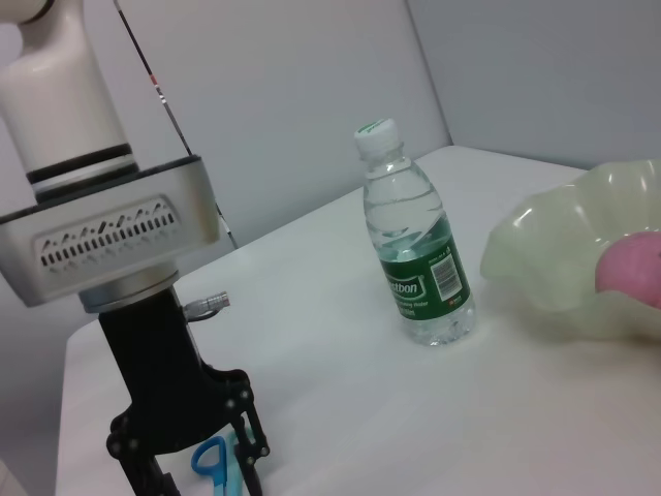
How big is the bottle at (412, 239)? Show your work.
Actual span ≈ 18.0 cm
Endpoints: (371, 124), (450, 342)
Apparent span = √((450 - 371)² + (342 - 124)²) = 232 px
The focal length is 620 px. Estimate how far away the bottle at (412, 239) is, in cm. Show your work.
Distance from the camera = focal length × actual span / apparent span = 620 × 18.0 / 232 = 48.1 cm
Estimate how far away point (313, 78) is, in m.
0.857
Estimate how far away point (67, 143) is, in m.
0.320
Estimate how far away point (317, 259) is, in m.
0.735
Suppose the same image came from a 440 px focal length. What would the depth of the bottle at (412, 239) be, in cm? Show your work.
Distance from the camera = focal length × actual span / apparent span = 440 × 18.0 / 232 = 34.1 cm
